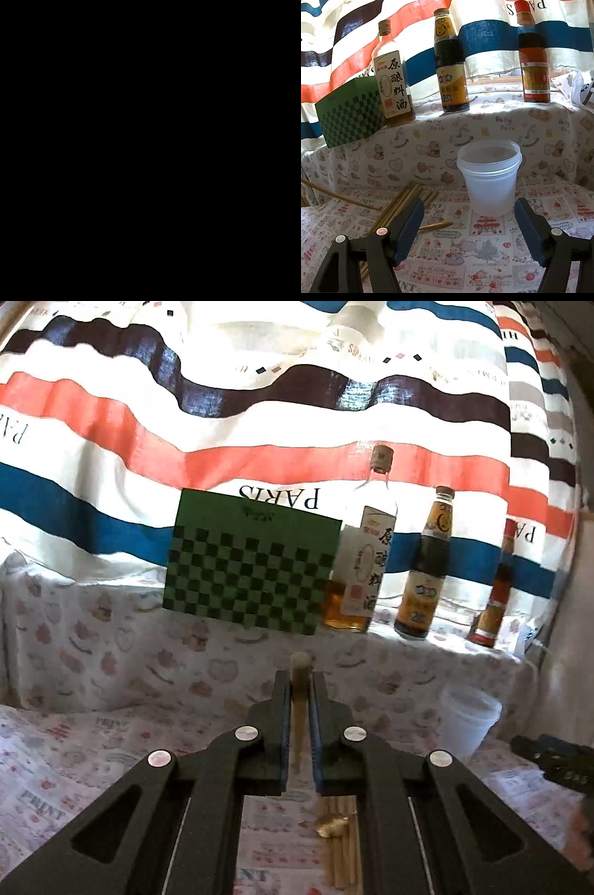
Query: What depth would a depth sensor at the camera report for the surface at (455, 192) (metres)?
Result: That's 0.313 meters.
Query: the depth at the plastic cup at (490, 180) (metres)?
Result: The depth is 0.196 meters.
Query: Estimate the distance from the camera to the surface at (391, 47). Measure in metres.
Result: Close to 0.268 meters.
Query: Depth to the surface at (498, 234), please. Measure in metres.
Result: The surface at (498, 234) sits about 0.192 meters away.
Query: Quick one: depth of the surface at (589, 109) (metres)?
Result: About 0.213 meters.
